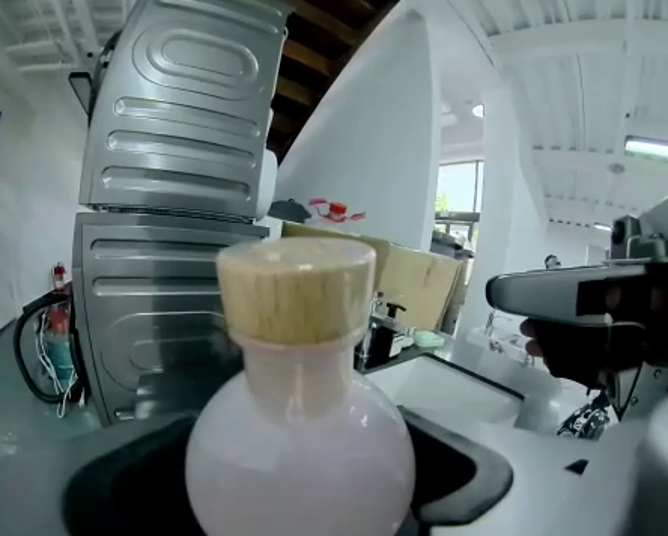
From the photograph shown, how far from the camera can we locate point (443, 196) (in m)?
5.297

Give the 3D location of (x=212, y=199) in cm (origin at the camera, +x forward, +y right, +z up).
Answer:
(54.6, -31.4, 19.1)

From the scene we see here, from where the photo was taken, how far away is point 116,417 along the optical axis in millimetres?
394

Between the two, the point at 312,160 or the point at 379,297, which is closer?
the point at 379,297

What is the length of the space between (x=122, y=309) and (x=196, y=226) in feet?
0.958

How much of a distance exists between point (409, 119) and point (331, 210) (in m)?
0.825

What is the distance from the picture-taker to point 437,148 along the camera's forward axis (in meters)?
1.126

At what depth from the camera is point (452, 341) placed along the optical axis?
81.3 cm

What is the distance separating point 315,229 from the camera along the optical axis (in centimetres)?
79.0

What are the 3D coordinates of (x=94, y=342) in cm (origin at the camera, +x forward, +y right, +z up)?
(36.6, -60.7, -17.2)

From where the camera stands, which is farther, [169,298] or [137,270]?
[169,298]

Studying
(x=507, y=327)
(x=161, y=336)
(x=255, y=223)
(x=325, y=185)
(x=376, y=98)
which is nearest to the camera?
(x=161, y=336)

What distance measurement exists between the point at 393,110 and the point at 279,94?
0.824 m

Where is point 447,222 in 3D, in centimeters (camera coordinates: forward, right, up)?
(529.0, 269.9, 112.2)

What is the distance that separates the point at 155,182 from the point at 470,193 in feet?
18.847

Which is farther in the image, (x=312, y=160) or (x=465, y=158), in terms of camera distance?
(x=465, y=158)

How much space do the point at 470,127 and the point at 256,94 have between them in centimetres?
552.9

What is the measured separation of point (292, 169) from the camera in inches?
84.34

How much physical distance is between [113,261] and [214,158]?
369 millimetres

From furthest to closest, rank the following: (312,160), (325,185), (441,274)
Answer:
(312,160), (325,185), (441,274)

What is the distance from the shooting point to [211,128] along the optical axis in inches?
20.20

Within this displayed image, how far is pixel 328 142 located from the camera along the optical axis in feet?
5.664

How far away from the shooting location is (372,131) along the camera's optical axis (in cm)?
138.3
